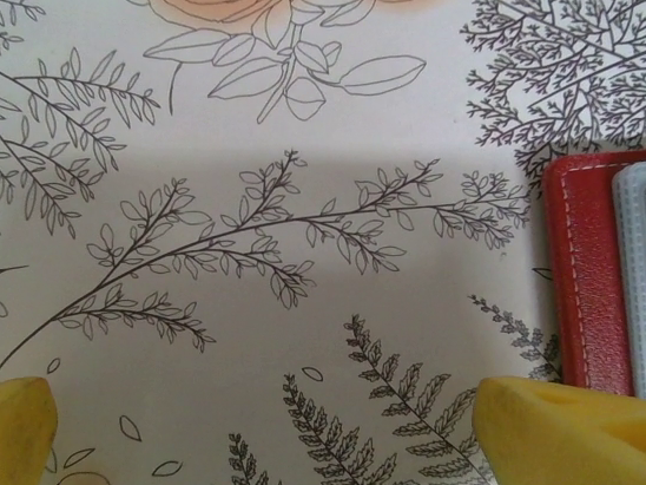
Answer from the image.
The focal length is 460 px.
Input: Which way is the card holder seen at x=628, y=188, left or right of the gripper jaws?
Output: Right!
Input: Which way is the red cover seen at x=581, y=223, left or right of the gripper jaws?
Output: Right!
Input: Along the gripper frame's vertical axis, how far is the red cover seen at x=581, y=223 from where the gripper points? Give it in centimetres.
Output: Shift 2.9 centimetres up.
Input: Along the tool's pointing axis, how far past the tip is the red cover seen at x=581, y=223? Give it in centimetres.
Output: 2.1 centimetres forward.
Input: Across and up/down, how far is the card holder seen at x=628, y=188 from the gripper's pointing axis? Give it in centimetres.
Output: Go 7.5 centimetres right and 3.7 centimetres up.
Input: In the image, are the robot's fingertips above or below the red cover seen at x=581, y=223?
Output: The robot's fingertips appear below the red cover seen at x=581, y=223 in the image.
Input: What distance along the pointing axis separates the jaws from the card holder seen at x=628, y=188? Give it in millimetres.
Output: Around 22 millimetres forward.
